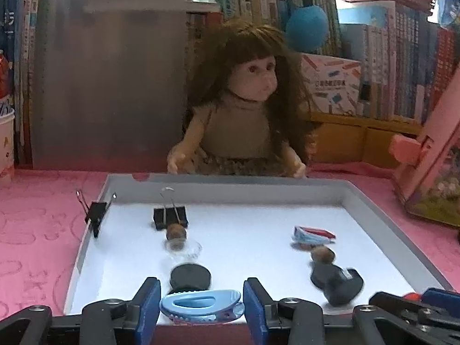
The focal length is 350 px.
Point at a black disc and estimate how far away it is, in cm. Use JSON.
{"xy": [186, 277], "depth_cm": 27.3}
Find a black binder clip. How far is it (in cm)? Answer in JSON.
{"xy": [173, 214], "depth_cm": 35.9}
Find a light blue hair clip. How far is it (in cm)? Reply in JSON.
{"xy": [194, 306], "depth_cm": 15.0}
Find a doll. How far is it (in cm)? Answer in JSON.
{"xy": [243, 124], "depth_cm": 44.4}
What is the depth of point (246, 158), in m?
0.465
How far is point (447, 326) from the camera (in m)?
0.113
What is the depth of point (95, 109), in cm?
48.0
